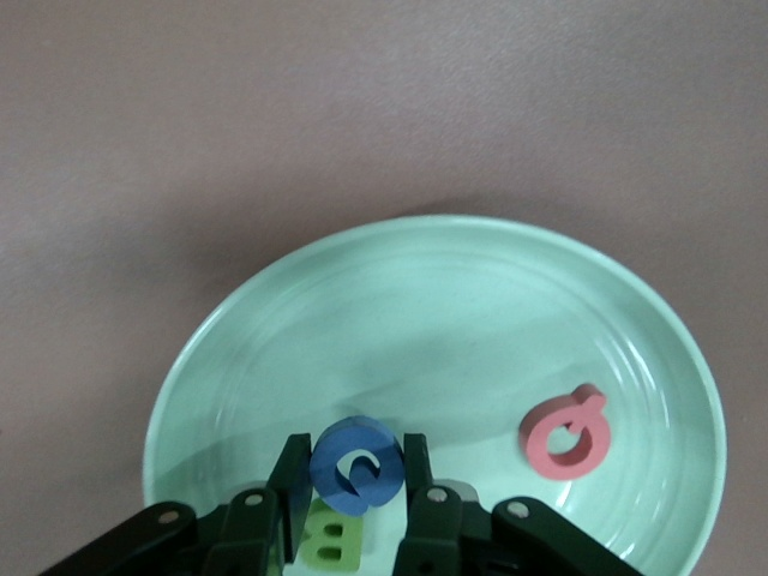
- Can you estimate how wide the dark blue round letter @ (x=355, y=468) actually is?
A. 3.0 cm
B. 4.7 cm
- A
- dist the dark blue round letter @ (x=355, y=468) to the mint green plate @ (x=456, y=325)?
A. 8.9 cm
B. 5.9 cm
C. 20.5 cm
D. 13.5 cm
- B
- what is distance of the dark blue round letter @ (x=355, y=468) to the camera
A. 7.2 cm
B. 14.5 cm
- B
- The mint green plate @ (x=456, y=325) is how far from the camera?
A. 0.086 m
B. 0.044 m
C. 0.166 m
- C
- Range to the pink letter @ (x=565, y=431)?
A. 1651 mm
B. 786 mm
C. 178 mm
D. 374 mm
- C
